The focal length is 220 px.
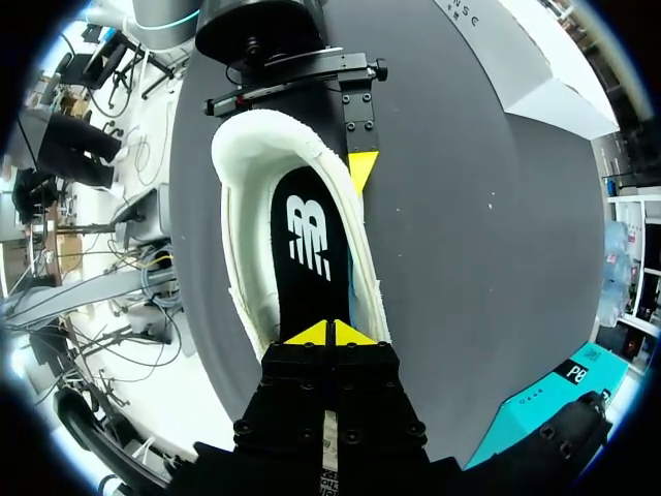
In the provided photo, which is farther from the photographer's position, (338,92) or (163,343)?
(163,343)

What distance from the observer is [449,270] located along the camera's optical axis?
184 millimetres

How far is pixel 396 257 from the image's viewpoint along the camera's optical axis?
0.187m

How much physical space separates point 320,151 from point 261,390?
99mm

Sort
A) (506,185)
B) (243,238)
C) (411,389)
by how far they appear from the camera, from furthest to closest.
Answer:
(411,389)
(506,185)
(243,238)

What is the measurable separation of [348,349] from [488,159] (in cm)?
22.2

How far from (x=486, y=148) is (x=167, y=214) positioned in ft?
3.299

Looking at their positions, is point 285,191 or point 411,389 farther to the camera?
point 411,389

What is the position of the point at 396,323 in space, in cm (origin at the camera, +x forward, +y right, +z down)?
(19.1, 6.0, 7.6)

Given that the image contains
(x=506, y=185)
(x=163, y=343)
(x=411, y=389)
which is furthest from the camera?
(x=163, y=343)

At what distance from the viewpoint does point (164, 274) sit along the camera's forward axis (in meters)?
0.791

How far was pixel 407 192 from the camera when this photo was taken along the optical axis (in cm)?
18.3

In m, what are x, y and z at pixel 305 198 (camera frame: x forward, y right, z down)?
(0.140, -0.018, -0.029)

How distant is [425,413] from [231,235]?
0.956 feet

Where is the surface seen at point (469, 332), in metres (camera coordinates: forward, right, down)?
(0.185, 0.146, 0.094)

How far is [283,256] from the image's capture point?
0.501 feet

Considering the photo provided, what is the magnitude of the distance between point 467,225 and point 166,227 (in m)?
0.966

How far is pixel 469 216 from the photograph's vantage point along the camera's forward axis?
0.586 ft

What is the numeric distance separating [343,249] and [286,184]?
2.26 inches

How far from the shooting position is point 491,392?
186 millimetres

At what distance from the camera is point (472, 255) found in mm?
181

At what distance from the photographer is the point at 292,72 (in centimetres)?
11.4

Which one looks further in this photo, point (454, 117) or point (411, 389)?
point (411, 389)
